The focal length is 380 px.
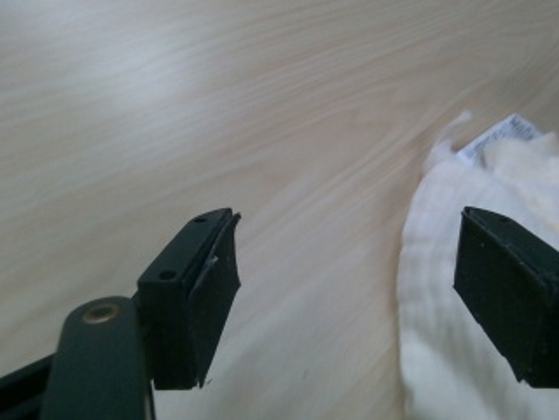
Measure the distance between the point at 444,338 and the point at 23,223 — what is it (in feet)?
0.63

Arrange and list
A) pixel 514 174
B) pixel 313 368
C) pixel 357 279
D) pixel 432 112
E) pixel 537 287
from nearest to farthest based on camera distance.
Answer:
pixel 537 287, pixel 313 368, pixel 357 279, pixel 514 174, pixel 432 112

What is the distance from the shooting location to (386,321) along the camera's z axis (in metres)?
0.16

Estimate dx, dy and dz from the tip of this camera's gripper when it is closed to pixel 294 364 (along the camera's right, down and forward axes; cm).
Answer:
(-1.3, 5.4, 3.9)

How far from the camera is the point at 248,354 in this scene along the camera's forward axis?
0.500ft

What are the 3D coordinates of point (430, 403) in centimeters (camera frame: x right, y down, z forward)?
(6.0, 7.7, 14.6)

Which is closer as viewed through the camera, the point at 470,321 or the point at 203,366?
the point at 203,366

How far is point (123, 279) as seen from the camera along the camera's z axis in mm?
166

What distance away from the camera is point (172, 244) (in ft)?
0.28

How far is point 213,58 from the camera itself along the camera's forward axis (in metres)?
0.26

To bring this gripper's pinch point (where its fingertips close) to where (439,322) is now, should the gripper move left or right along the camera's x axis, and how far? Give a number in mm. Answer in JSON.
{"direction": "right", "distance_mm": 51}

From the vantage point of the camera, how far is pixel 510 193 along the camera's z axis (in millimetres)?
199

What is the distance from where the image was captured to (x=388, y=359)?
0.15 m

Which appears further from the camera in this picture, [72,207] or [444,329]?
[72,207]

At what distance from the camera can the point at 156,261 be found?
0.08 m

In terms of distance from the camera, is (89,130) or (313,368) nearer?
(313,368)

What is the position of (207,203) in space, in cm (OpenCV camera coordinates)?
(-3.5, -0.3, 19.1)

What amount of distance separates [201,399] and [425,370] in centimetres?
9.0

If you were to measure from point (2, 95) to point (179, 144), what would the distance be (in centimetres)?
10.2

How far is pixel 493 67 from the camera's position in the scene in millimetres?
285

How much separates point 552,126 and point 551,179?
65 mm

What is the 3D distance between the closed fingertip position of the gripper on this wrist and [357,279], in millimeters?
68

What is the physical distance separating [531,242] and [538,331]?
0.064 feet

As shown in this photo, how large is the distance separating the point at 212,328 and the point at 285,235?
4.00 inches

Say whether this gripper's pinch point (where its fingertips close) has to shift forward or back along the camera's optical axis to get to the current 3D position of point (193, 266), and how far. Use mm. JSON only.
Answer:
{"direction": "back", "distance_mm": 35}

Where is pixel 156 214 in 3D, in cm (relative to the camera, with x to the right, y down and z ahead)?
(-5.8, 0.2, 18.6)

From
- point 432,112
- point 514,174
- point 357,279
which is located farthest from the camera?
point 432,112
